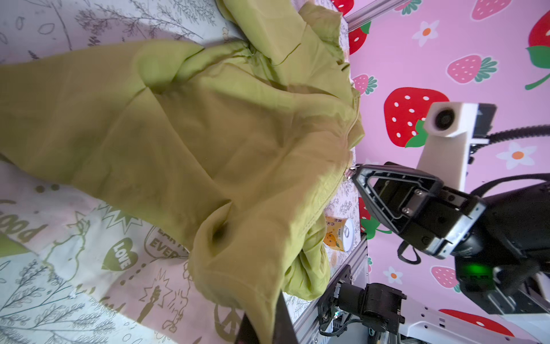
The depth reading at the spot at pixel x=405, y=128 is 23.8 in.
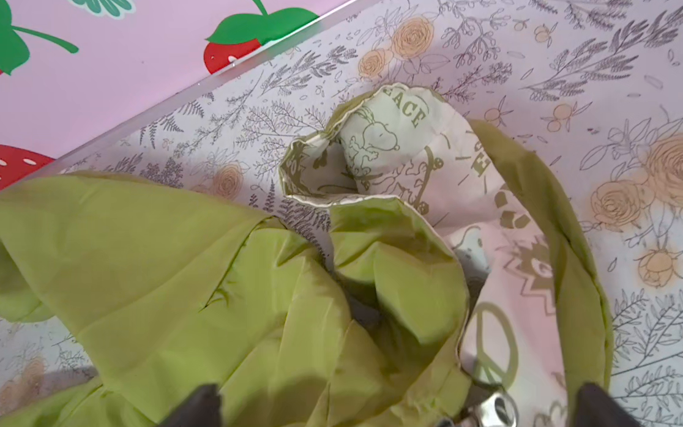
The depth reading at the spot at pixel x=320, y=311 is 9.8 in.
